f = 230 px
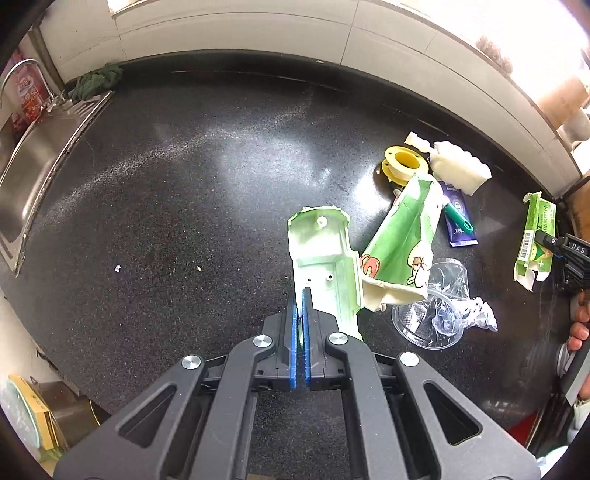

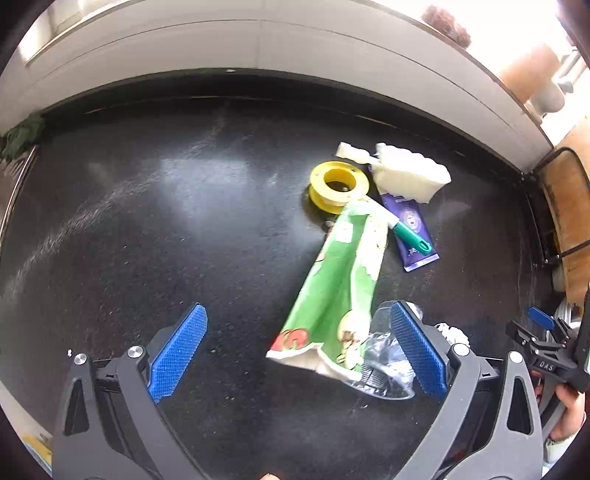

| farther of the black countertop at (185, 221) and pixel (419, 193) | pixel (419, 193) |
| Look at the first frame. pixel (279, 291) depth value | 20 cm |
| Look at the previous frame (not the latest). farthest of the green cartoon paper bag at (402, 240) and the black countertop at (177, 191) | the black countertop |
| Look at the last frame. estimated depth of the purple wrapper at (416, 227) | 23 cm |
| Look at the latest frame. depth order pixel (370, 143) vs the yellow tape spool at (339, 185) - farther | pixel (370, 143) |
